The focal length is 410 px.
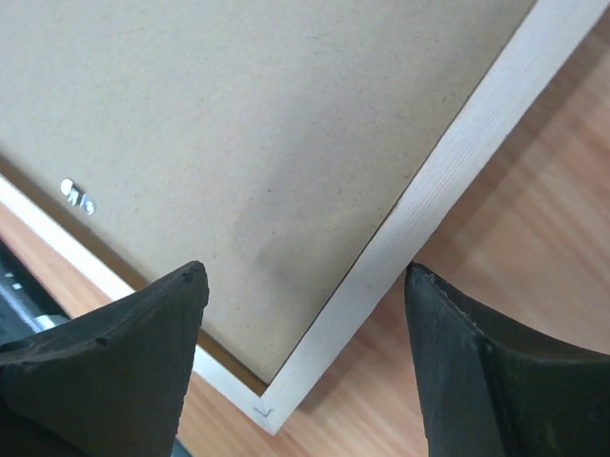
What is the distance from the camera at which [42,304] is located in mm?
274

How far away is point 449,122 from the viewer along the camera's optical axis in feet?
0.429

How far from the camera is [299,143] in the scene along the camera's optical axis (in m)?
0.154

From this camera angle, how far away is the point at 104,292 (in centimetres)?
23.7

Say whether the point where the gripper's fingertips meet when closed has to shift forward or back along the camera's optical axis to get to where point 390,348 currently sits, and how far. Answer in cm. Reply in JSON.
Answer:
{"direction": "forward", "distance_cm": 2.0}

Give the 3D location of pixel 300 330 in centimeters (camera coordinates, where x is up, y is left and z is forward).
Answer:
(-4.4, 0.2, 17.5)

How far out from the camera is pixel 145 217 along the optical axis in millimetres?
202

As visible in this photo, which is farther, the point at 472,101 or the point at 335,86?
the point at 335,86

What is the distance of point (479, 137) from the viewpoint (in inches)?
4.63

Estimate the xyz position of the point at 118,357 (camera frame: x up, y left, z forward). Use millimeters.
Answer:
(-28, 40, 89)

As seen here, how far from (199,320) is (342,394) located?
7.9cm

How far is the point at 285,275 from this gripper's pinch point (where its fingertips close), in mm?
23

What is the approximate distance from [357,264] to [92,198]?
0.153m

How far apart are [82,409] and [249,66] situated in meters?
0.124

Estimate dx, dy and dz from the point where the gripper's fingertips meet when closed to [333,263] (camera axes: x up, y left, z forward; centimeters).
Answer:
(0.4, -1.3, 1.0)

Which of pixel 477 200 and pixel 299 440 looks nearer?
pixel 477 200

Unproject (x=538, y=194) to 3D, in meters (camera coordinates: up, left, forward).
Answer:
(0.011, -0.076, 0.130)

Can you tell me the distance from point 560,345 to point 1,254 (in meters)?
0.321

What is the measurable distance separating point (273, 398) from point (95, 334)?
114 millimetres

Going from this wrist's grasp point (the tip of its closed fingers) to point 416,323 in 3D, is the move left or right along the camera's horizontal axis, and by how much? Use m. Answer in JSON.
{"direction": "right", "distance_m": 0.036}

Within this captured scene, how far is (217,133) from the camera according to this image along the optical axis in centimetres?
16.9

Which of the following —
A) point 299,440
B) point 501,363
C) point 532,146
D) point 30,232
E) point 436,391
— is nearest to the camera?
point 501,363

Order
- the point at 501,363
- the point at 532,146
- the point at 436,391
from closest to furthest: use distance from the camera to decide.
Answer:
the point at 501,363 → the point at 436,391 → the point at 532,146

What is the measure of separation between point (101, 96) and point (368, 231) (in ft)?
0.459

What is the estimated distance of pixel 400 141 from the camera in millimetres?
138

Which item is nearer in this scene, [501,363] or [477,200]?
[501,363]

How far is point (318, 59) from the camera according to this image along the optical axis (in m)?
0.143
